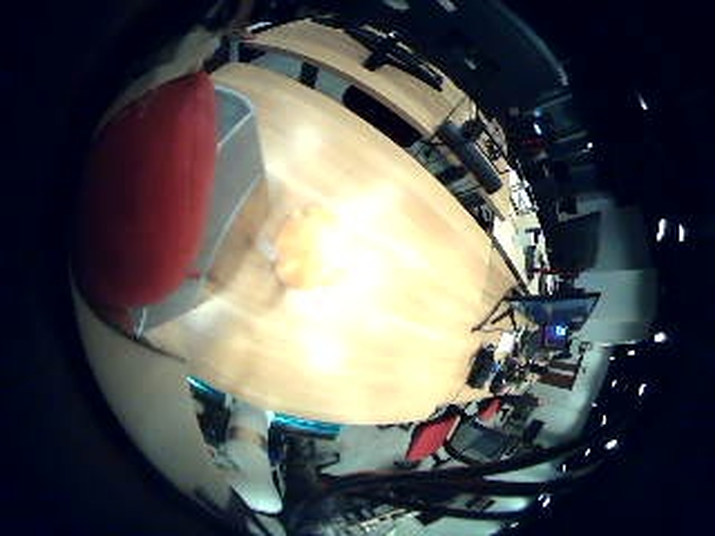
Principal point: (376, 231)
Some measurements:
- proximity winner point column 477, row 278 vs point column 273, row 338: point column 273, row 338
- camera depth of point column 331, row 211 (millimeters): 344
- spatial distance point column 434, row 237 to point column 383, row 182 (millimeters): 211
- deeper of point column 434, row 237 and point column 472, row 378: point column 472, row 378
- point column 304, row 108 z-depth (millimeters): 329
